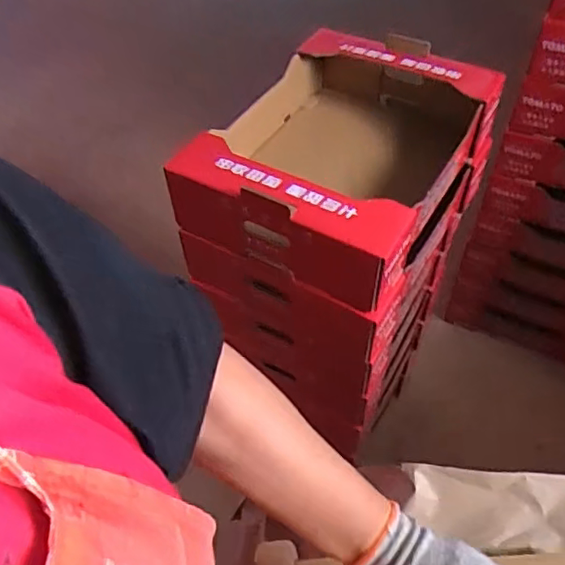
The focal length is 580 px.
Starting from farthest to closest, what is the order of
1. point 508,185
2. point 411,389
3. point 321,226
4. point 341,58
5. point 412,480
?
point 411,389 → point 508,185 → point 341,58 → point 321,226 → point 412,480

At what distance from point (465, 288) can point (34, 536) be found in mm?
1318

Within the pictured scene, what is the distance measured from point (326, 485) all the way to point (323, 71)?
2.304 ft

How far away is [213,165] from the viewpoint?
0.698 metres

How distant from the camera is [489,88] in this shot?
2.697 feet

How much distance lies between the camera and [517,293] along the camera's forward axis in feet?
4.373

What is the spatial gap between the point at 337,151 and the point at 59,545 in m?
0.825

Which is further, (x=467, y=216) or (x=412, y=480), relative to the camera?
(x=467, y=216)

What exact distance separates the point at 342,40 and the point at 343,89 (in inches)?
2.81

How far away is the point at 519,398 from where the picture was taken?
146.2cm

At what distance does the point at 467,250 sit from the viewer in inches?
51.85

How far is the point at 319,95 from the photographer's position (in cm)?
93.4

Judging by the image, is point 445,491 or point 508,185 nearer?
point 445,491

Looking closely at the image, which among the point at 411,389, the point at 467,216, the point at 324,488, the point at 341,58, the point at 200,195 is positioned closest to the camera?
the point at 324,488

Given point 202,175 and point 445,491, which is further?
point 202,175

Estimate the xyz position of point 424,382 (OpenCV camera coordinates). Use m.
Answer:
(0.385, 0.272, 1.572)

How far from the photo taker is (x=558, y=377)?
139.0 cm

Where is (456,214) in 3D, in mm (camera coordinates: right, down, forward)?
(271, -105, 899)

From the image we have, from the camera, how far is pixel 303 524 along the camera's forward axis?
387 mm

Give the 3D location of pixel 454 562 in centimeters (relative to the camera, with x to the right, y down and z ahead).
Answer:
(10.9, 17.8, 36.8)

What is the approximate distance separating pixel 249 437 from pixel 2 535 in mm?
211

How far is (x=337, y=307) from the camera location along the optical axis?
2.331ft

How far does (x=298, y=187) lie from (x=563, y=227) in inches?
29.24
